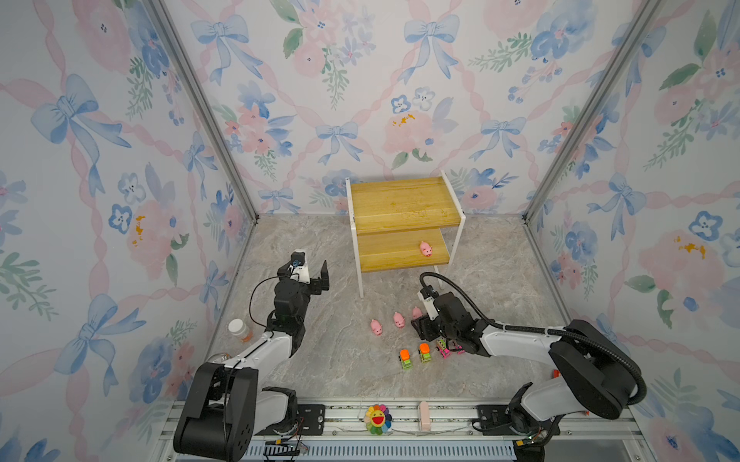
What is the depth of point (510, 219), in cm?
121.6
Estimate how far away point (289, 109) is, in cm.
91.1
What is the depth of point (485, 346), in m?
0.639
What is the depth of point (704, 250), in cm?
58.8
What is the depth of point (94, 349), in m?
0.549
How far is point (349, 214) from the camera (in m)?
0.735
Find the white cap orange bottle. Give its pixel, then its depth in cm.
(237, 327), 83.5 cm
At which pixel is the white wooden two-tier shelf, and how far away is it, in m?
(406, 224), 0.749 m
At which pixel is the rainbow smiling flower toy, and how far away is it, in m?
(378, 420), 0.751 m
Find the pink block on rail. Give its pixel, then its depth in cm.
(425, 417), 73.8 cm
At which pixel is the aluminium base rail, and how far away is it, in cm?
(357, 431), 74.4 cm
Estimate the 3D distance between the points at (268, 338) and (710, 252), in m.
0.916
